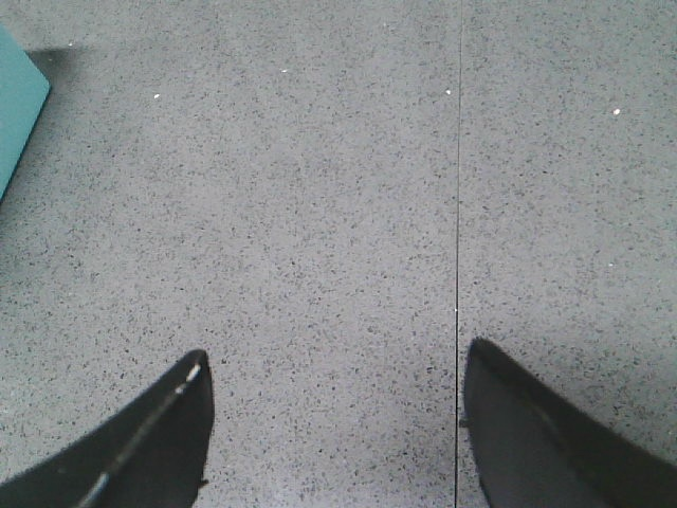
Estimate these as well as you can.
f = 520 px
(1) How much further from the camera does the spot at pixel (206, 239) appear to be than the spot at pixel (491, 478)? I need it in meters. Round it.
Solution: Approx. 0.31 metres
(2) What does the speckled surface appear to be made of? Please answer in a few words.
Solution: Speckled stone or a stone-like composite
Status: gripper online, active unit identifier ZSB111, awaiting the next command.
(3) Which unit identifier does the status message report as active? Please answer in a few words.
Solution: ZSB111
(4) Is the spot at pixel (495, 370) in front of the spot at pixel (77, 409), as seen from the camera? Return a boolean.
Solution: True
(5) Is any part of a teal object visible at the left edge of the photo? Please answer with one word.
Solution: Yes
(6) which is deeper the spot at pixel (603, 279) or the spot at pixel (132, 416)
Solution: The spot at pixel (603, 279)
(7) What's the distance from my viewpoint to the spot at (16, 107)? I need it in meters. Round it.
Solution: Approx. 0.48 metres
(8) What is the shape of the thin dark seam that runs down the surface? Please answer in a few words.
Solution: A straight line
